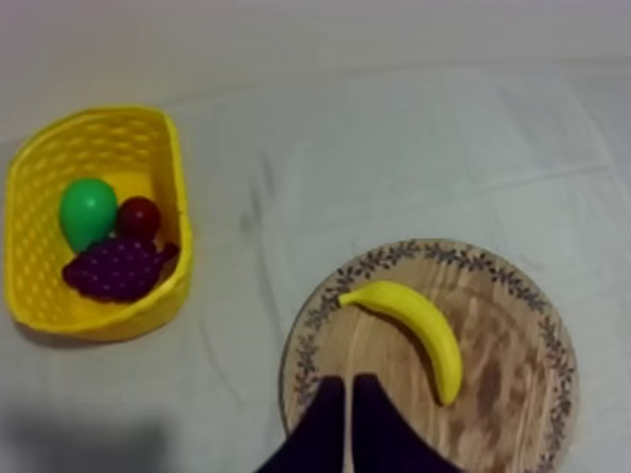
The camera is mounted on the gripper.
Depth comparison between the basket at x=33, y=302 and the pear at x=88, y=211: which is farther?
The pear
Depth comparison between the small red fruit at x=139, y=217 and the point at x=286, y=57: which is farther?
The point at x=286, y=57
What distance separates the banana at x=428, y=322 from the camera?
49.2 cm
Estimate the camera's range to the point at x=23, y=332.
48.5 cm
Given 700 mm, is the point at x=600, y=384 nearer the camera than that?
Yes
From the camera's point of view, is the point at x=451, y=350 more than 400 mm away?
Yes
